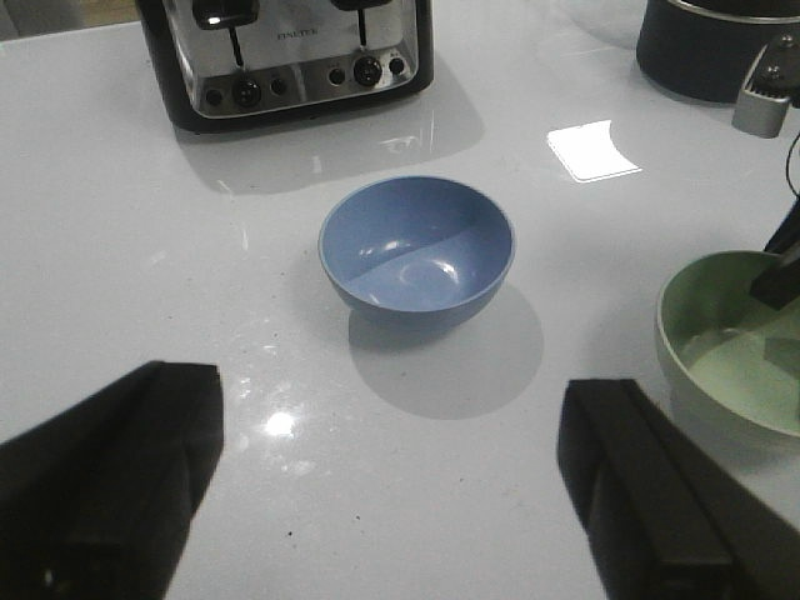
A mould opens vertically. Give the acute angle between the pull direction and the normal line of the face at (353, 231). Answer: Approximately 66 deg.
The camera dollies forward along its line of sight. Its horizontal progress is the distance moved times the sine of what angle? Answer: Approximately 41 deg.
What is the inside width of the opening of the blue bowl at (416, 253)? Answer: Approximately 130 mm.
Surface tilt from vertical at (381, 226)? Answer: Approximately 29 deg.
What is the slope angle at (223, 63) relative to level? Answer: Approximately 87 deg.
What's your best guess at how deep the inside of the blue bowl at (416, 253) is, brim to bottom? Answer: Approximately 52 mm.
